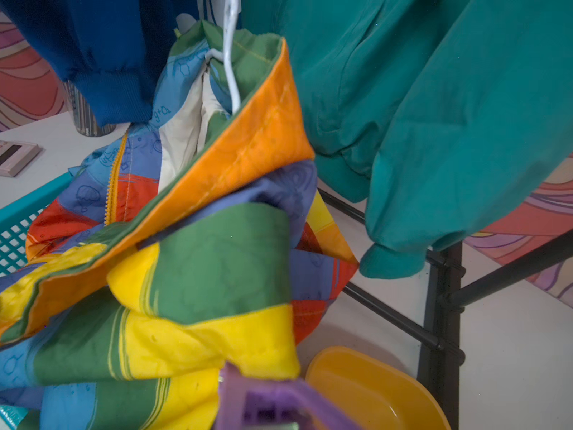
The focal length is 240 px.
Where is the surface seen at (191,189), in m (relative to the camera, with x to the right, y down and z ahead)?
(-0.030, -0.008, 0.072)

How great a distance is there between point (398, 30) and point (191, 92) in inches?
6.05

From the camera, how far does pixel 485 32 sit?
114 mm

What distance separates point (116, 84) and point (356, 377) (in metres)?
0.410

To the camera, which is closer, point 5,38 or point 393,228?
point 393,228

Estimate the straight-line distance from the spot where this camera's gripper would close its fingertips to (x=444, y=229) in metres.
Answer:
0.127

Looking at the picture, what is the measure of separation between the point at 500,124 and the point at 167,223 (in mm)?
144

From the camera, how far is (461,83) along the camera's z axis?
12.6 cm

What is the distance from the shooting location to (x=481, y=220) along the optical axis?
0.489ft

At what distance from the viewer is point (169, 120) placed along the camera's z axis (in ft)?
0.642

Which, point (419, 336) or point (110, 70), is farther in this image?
point (419, 336)

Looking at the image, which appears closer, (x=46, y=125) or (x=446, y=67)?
(x=446, y=67)

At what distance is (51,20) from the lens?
0.468 ft

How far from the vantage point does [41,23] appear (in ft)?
0.459

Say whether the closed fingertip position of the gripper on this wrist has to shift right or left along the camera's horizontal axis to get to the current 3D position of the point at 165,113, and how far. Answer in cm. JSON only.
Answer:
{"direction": "left", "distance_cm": 9.2}

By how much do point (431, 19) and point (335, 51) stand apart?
0.069m

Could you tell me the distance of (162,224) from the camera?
7.4 centimetres

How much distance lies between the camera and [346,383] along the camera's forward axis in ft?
1.111

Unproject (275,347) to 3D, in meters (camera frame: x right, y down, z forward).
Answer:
(-0.004, 0.034, 0.066)

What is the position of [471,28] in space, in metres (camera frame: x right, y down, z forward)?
(0.079, -0.076, 0.117)

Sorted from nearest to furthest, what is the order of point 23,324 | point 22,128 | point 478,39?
point 23,324
point 478,39
point 22,128

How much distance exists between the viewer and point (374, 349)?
386mm

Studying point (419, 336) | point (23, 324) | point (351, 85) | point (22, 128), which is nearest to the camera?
point (23, 324)

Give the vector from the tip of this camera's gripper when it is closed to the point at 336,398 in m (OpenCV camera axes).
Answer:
(0.075, 0.172, 0.231)

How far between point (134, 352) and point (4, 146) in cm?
62.1

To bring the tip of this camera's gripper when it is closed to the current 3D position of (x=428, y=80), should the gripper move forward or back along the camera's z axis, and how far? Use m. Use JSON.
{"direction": "forward", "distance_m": 0.044}

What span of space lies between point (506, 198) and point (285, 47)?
0.135 metres
